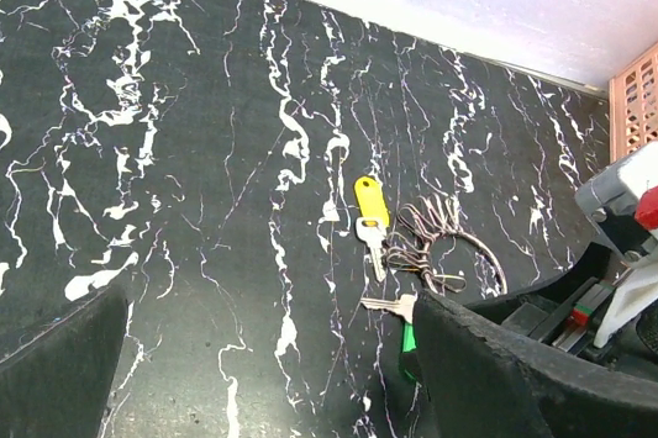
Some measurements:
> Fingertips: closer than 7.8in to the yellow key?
Nope.
